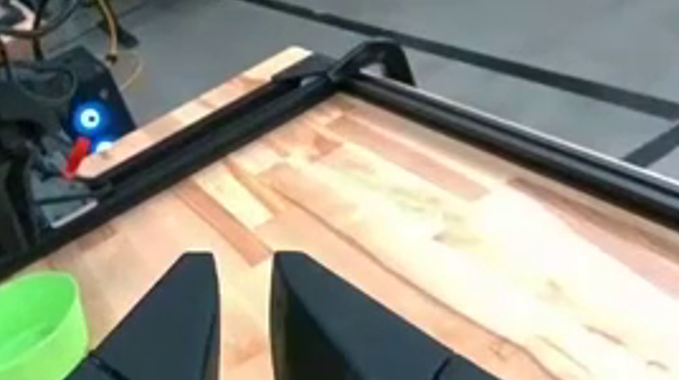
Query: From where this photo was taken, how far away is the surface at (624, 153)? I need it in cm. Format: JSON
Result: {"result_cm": 219.5}
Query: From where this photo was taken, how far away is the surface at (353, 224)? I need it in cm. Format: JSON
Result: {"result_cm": 66.3}
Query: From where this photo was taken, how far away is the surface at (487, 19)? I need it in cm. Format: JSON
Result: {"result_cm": 310.6}
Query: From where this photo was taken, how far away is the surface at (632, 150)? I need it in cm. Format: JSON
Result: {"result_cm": 219.4}
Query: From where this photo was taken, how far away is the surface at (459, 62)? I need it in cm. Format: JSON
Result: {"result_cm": 291.5}
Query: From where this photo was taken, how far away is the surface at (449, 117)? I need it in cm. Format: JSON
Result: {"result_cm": 73.9}
